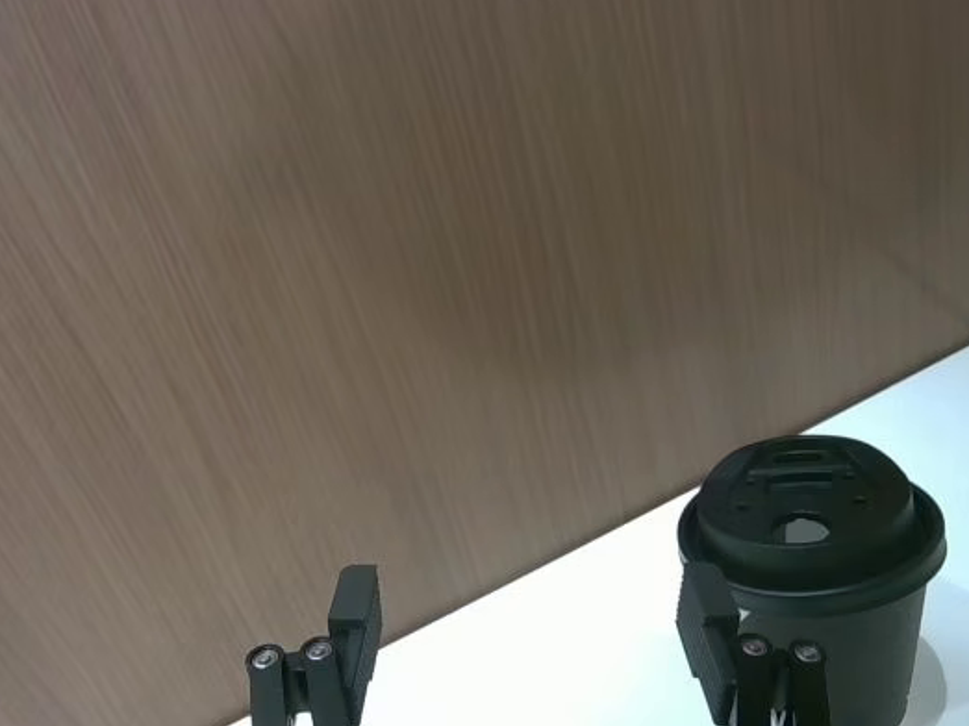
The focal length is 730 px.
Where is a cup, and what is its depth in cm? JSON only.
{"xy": [825, 541], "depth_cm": 23.1}
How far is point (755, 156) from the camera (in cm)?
42.9
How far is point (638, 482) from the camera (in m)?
0.464
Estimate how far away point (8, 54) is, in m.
0.274
